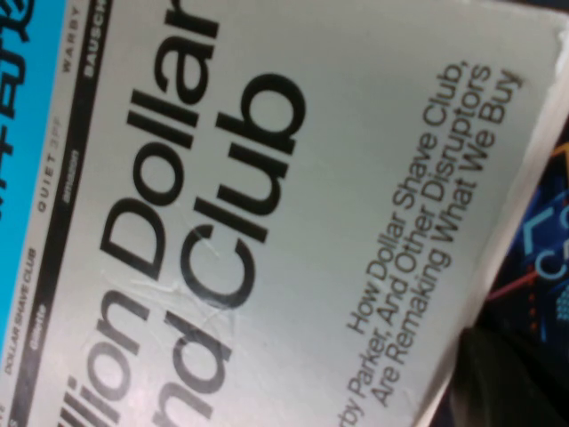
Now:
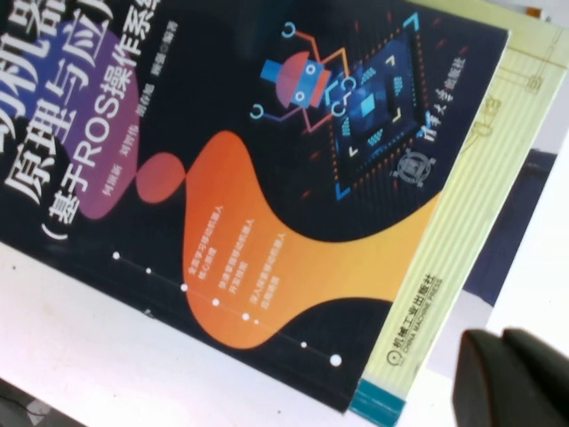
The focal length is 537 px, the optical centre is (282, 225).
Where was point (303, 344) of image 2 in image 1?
out of view
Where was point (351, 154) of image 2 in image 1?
out of view
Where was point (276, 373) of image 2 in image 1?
out of view
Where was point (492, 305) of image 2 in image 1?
out of view
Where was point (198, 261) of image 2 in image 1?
out of view
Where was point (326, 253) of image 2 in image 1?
out of view
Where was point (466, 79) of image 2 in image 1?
out of view
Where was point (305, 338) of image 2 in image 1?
out of view
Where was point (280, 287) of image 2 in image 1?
out of view
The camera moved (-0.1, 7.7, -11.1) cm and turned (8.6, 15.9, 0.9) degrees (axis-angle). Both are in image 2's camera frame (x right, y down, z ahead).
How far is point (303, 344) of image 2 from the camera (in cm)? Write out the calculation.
In image 1: out of view, so can't triangulate
Depth ≈ 23.3 cm
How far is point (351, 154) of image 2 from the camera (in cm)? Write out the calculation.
In image 1: out of view, so can't triangulate
Depth ≈ 23.4 cm
